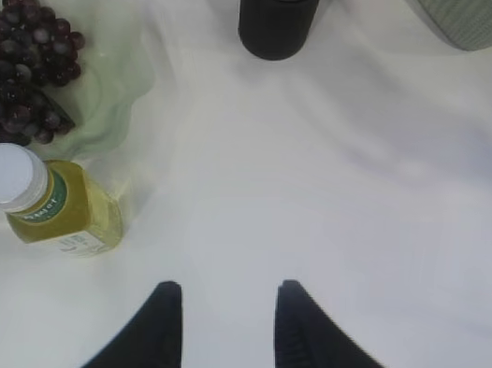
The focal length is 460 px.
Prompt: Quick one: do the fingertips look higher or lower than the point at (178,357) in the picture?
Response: The fingertips are higher in the picture.

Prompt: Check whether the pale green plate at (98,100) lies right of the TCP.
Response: No.

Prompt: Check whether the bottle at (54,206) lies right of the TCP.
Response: No.

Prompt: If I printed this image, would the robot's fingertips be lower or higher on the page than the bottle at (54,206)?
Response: The robot's fingertips are lower in the image.

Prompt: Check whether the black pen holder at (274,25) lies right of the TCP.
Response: Yes.

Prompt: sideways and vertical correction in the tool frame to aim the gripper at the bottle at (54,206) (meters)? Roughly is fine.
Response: It's 0.12 m left and 0.05 m down.

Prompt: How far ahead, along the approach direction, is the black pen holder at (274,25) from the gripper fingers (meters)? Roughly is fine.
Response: 0.38 m ahead.

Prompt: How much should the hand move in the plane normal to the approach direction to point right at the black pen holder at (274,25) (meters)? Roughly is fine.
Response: Move 0.05 m right and 0.06 m up.

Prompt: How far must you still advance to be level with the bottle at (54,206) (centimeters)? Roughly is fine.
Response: 19 cm in the pointing direction.

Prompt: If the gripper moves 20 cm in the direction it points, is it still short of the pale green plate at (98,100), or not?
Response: Yes.

